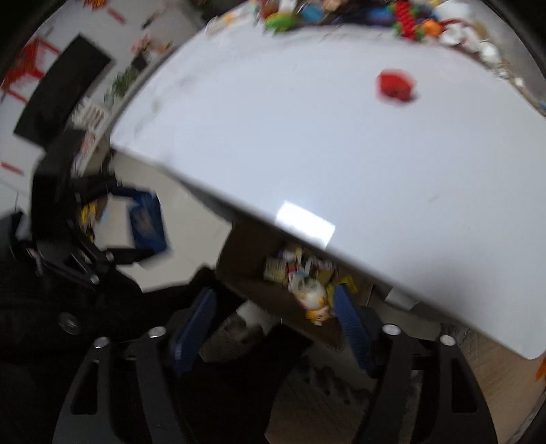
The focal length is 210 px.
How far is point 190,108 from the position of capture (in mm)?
199

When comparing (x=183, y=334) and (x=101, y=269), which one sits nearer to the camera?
(x=183, y=334)

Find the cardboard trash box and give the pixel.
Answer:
(248,273)

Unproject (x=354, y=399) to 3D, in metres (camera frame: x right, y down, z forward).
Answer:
(0.312, 0.655, 0.603)

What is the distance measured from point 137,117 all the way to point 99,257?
25.9cm

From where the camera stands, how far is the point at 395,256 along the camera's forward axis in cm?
10.5

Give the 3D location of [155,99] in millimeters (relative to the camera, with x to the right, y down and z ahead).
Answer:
(-204, -229, 253)

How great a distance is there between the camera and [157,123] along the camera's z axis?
220mm

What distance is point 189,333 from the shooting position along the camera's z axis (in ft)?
0.247

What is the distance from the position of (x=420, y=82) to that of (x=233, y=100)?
0.598 ft

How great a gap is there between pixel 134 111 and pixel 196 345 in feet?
1.373

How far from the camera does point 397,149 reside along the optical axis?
0.115 m

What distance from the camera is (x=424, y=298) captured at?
0.308ft

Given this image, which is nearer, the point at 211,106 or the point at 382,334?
the point at 382,334

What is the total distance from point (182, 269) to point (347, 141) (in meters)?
1.155

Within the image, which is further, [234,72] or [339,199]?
[234,72]

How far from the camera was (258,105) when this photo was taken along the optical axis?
0.162 metres

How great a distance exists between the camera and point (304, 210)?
12.8 cm
